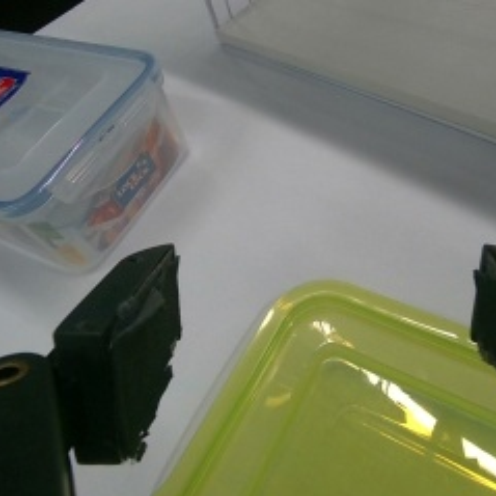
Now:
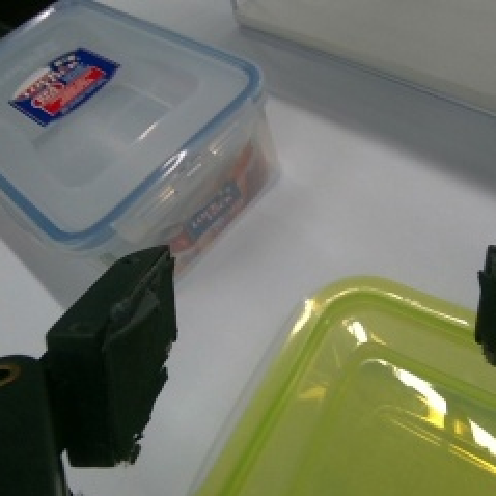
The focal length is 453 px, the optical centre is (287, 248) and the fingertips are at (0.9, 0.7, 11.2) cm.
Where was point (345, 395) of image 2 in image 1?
[311, 395]
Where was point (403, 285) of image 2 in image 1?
[366, 289]
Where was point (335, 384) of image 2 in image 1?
[301, 384]
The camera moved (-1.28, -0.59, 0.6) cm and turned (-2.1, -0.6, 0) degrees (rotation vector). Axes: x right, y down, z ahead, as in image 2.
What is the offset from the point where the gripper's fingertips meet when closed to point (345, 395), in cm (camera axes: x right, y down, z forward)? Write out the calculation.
In image 1: (311, 395)
Lens distortion: small
Corrected for the turn = (311, 395) rotated by (2.1, 0.6, 0) degrees = (315, 377)
Disparity in x = 315 − 345 = -30 px
Pixels from centre = 315 − 287 = 28 px
Depth = (focal length × move right − pixels from centre × move ahead) / disparity = (453 × (-1.28) − 28 × 0.6) / (-30) = (-579.84 − 16.8) / (-30) = -596.64 / (-30) = 19.9 cm
Right of the camera = (x − centre x) × depth / focal length = (345 − 287) × 19.9 / 453 = 2.5 cm
Down from the camera = (y − centre y) × depth / focal length = (395 − 248) × 19.9 / 453 = 6.5 cm
From the fingertips = (right, down, depth) − fingertips = (2.5, 6.5, 19.9) − (0.9, 0.7, 11.2) = (1.6, 5.8, 8.7) cm
Between the fingers? no
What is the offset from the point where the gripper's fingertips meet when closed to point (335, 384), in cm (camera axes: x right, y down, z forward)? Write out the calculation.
In image 1: (301, 384)
Lens distortion: small
Corrected for the turn = (301, 384) rotated by (2.1, 0.6, 0) degrees = (306, 366)
Disparity in x = 306 − 335 = -29 px
Pixels from centre = 306 − 287 = 19 px
Depth = (focal length × move right − pixels from centre × move ahead) / disparity = (453 × (-1.28) − 19 × 0.6) / (-29) = (-579.84 − 11.4) / (-29) = -591.24 / (-29) = 20.4 cm
Right of the camera = (x − centre x) × depth / focal length = (335 − 287) × 20.4 / 453 = 2.2 cm
Down from the camera = (y − centre y) × depth / focal length = (384 − 248) × 20.4 / 453 = 6.1 cm
From the fingertips = (right, down, depth) − fingertips = (2.2, 6.1, 20.4) − (0.9, 0.7, 11.2) = (1.3, 5.4, 9.2) cm
Between the fingers? no
